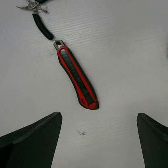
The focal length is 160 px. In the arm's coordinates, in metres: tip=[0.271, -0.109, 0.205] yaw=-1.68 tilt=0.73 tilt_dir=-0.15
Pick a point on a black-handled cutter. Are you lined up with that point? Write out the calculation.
Black-handled cutter: at (39, 18)
Going straight down, the gripper lands at: (99, 92)
Error right in the picture ≈ -0.117 m
Error up in the picture ≈ 0.148 m
Picture right, in the arm's axes = (cos(yaw), sin(yaw)) = (cos(-1.68), sin(-1.68)) = (-0.109, -0.994)
Picture up, in the arm's axes = (-sin(yaw), cos(yaw)) = (0.994, -0.109)
Move = error right · picture right + error up · picture up = -0.117 · (-0.109, -0.994) + 0.148 · (0.994, -0.109) = (0.160, 0.100) m
New position = tip + move = (0.271, -0.109) + (0.160, 0.100) = (0.431, -0.009) m
Distance to move = √(0.160² + 0.100²) = 0.189 m
Lined up (within 0.02 m)? 0.189 ≥ 0.02, so no
